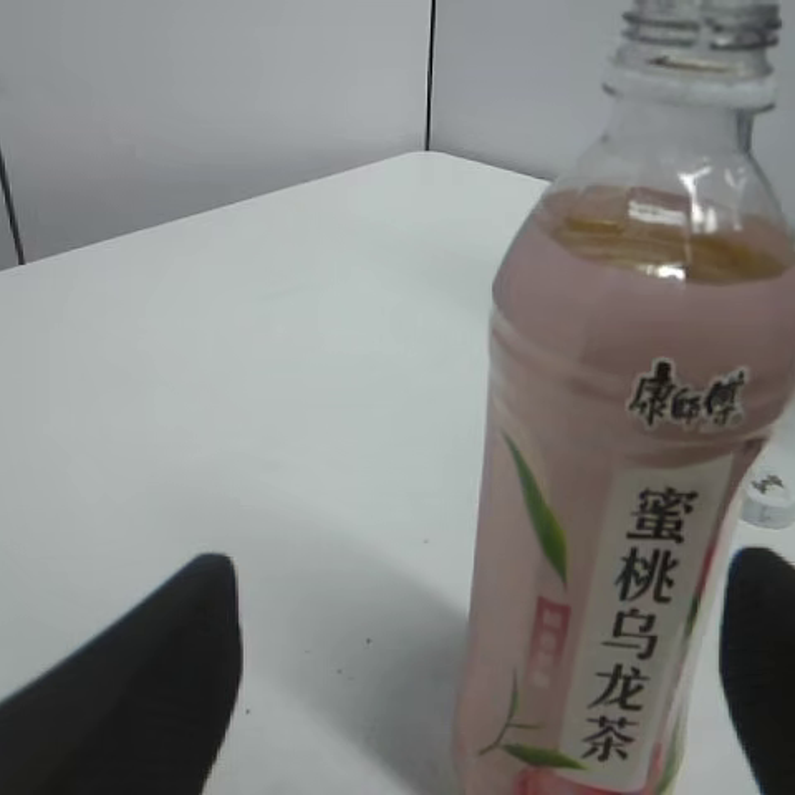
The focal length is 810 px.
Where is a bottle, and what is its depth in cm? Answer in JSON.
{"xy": [482, 661], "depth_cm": 19.8}
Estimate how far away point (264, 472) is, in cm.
36.4
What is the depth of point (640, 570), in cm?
16.4
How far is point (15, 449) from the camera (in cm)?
36.6
